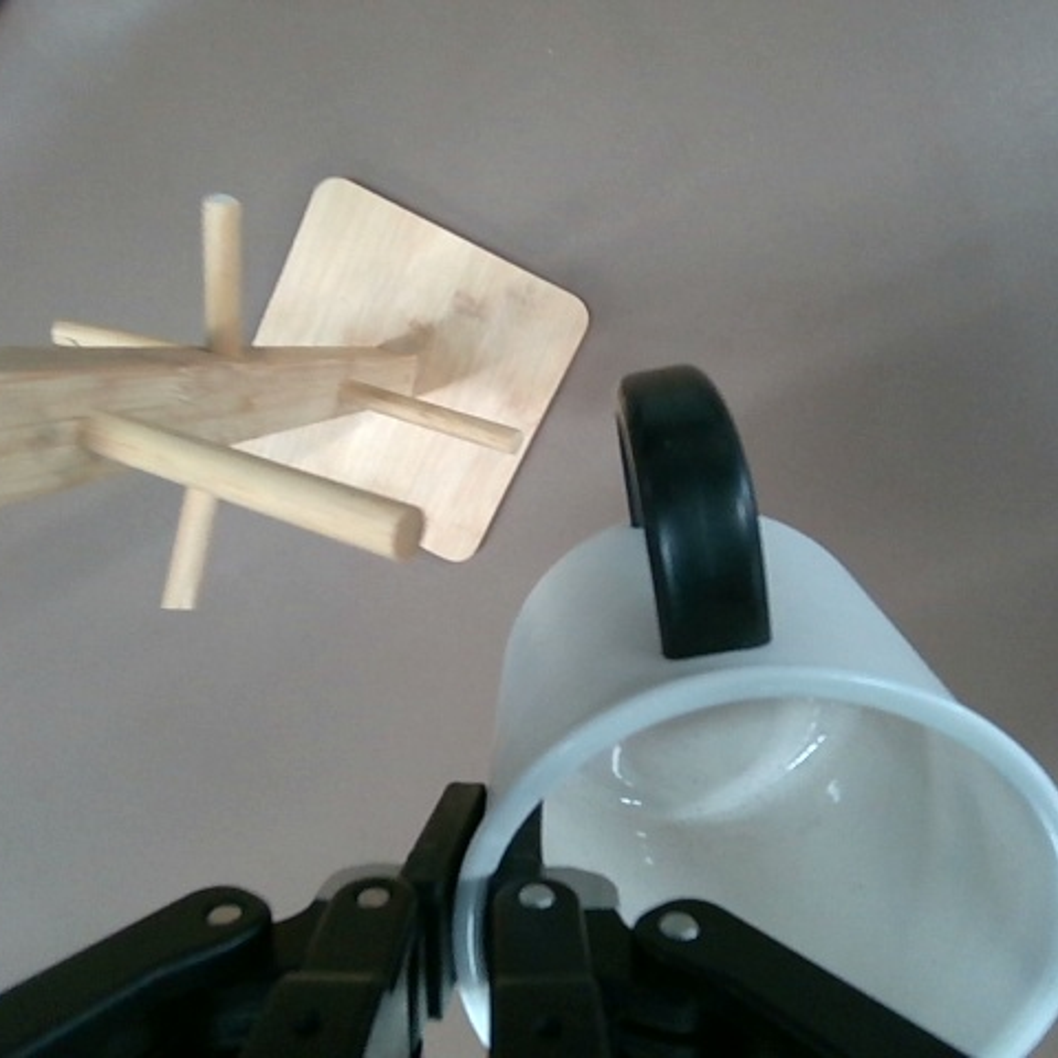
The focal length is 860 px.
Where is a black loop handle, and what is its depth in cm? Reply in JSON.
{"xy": [691, 490], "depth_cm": 11.9}
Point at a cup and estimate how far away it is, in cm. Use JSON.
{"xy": [799, 781], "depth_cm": 19.8}
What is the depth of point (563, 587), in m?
0.17
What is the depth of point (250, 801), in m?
0.54
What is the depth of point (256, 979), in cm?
10.7
